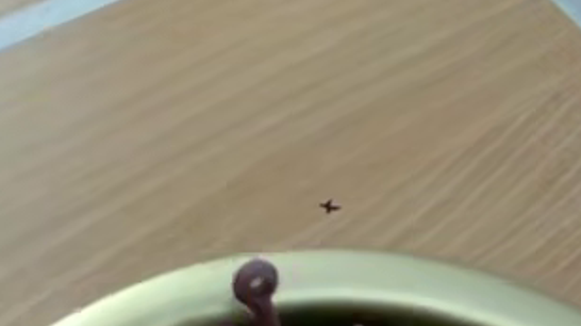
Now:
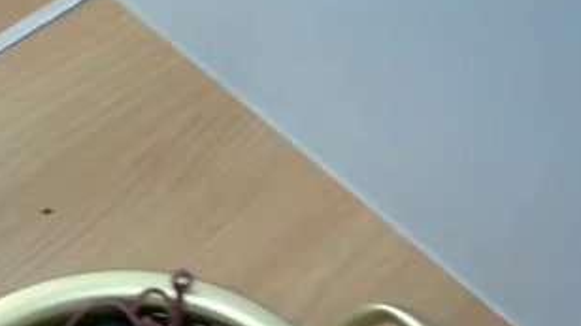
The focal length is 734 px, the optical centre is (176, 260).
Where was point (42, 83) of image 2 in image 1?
out of view
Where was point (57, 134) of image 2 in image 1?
[346, 81]
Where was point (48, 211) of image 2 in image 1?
[331, 207]
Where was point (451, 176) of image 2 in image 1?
out of view
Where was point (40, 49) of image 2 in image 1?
out of view
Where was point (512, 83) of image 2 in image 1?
out of view
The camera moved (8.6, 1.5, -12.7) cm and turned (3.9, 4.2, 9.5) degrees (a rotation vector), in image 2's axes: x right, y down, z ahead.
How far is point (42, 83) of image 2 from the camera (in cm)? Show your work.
Same point in image 1: out of view, so can't triangulate
Depth by eye: about 37.9 cm
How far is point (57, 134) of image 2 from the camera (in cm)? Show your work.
Same point in image 1: (346, 81)
Lens distortion: small
Corrected for the turn = (346, 81) rotated by (-3.9, -4.2, -9.5) degrees = (262, 114)
Disparity in x = 262 - 57 = 205 px
Pixels from centre = 262 - 176 = 86 px
Depth = (focal length * move right - pixels from centre * move ahead) / disparity = (734 * 8.6 - 86 * (-12.7)) / 205 = (6312.4 - (-1092.2)) / 205 = 7404.6 / 205 = 36.1 cm
